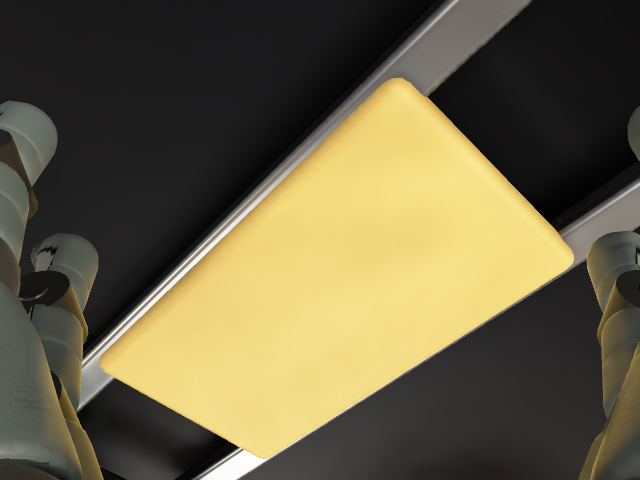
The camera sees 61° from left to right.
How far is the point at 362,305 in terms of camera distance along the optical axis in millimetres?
208

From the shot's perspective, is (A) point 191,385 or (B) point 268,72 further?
(A) point 191,385

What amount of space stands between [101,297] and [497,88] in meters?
0.18

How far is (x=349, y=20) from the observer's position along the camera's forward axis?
0.17 metres

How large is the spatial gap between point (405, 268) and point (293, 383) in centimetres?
7.7

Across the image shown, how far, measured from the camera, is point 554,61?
0.576 ft

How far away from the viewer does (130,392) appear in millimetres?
278

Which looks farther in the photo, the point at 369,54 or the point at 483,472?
the point at 483,472

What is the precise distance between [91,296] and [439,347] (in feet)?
0.50

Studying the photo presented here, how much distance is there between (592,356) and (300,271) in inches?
5.92

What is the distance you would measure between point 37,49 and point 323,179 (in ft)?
0.34

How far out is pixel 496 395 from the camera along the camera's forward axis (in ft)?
0.88

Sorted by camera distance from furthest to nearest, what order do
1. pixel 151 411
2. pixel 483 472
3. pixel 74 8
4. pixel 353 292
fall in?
pixel 483 472, pixel 151 411, pixel 353 292, pixel 74 8

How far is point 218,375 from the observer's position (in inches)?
9.20

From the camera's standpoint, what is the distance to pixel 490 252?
0.19 meters

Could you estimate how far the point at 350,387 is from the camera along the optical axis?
0.772 ft

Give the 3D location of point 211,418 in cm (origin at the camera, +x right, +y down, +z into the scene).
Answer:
(-5.1, 8.3, 25.1)

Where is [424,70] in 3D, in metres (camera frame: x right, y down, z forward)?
(0.031, -0.051, 0.161)

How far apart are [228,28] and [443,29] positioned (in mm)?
68

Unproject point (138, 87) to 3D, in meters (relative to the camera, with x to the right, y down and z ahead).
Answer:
(-0.062, -0.052, 0.185)

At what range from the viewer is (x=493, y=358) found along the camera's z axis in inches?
10.02

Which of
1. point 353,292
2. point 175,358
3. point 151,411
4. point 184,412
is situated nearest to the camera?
point 353,292

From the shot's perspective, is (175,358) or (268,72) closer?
(268,72)
